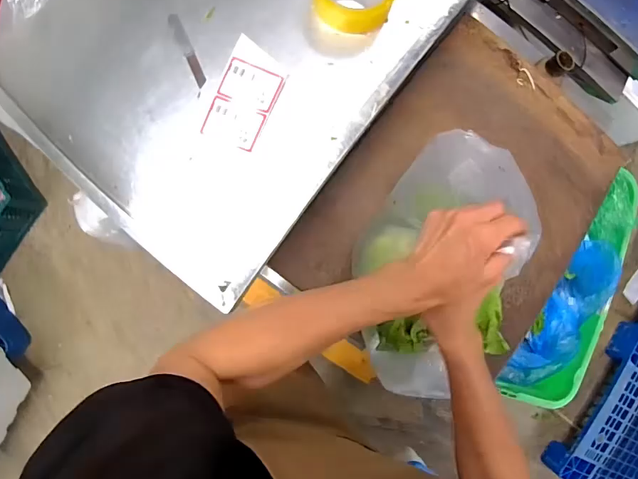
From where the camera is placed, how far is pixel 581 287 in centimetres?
104.7

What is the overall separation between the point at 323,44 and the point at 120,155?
0.965ft

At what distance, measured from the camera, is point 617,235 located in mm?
982

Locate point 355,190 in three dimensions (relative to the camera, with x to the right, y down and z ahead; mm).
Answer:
(58, -78, 695)

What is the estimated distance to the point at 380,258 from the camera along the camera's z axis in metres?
0.520

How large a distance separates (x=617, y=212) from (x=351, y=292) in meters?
0.965

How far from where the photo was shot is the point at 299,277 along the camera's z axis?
2.342 feet

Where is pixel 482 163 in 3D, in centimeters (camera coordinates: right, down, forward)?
(20.0, -9.2, 50.5)

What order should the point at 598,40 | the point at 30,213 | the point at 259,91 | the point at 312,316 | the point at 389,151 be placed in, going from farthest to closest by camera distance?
the point at 30,213 → the point at 598,40 → the point at 389,151 → the point at 259,91 → the point at 312,316

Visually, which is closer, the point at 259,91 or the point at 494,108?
the point at 259,91

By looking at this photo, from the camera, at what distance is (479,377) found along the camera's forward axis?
0.410 metres

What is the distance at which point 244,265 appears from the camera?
0.500m

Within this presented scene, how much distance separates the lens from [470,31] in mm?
734

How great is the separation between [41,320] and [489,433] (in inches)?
56.97

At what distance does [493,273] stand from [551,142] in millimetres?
500

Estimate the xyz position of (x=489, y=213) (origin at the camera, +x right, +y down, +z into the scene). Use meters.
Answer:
(0.154, -0.022, 0.376)

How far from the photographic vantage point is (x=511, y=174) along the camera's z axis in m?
0.536

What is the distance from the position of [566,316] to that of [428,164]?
763mm

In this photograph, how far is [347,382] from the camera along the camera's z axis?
1348 mm

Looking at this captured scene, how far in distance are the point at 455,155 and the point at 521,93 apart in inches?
14.19

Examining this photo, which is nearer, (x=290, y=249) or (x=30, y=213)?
(x=290, y=249)

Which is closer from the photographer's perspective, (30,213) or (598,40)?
(598,40)

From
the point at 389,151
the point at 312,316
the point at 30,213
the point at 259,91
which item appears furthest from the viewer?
the point at 30,213
